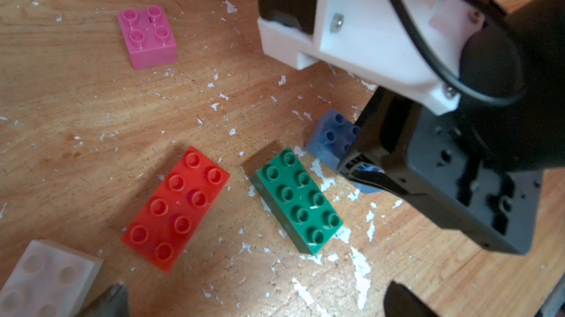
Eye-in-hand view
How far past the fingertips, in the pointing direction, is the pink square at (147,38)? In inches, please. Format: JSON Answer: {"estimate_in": 5.2}
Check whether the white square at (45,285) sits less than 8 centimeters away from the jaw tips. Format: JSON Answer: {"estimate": false}
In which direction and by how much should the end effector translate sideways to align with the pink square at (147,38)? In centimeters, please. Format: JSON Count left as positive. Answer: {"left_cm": 7.3}
